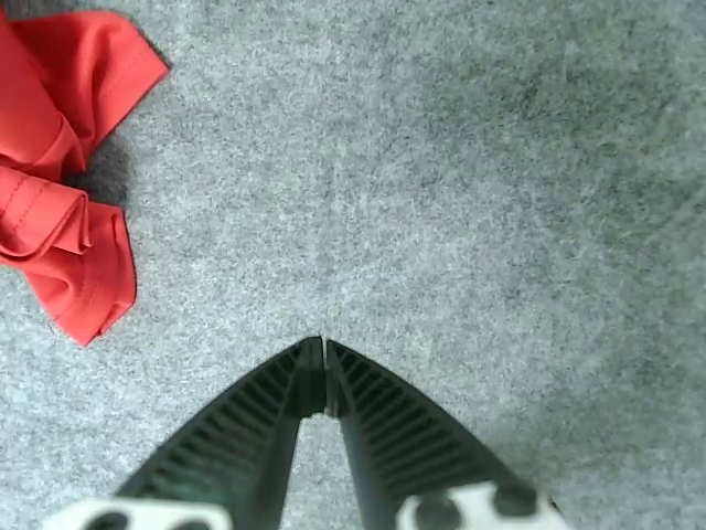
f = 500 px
From the camera's viewpoint, is the spot at (189,36) closer in than the spot at (137,341)? Reply YES or NO. YES
From the camera's viewpoint, is the spot at (535,420) closer in than the spot at (357,128)? Reply YES or NO. NO
At what distance from the camera does the spot at (106,240) appear (centimetres)? It's about 21.9 centimeters away.
Could you estimate how far the spot at (455,225) is from the camera (centimetres)? I'd estimate 22.1 centimeters.
I want to know how far the spot at (189,36) is from the spot at (106,240). Report lengths in centimetres. It's about 9.3 centimeters.
Work out how far the spot at (501,237) is from the camera's viewpoint. Report lengths in centimetres. Somewhere near 22.2 centimeters.
